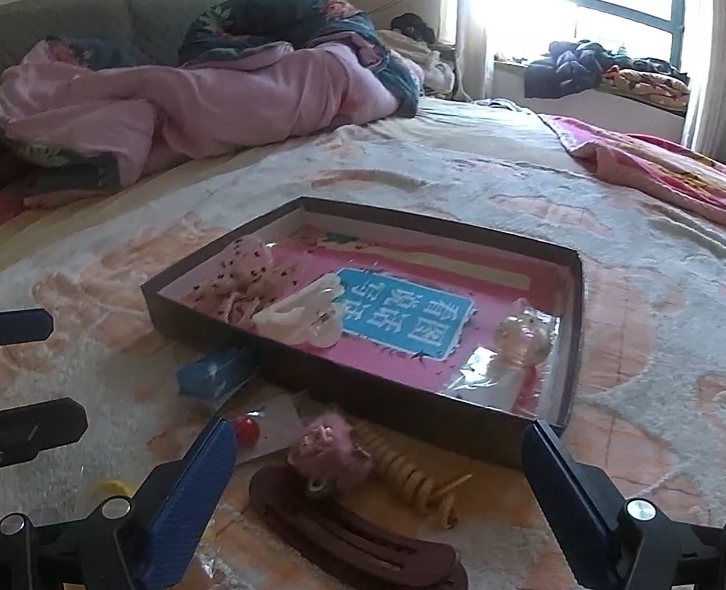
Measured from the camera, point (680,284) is 366 millimetres away.
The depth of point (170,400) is 232 millimetres.
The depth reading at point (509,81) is 2392 millimetres.
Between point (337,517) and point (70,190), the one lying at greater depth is point (70,190).
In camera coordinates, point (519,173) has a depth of 661 millimetres.
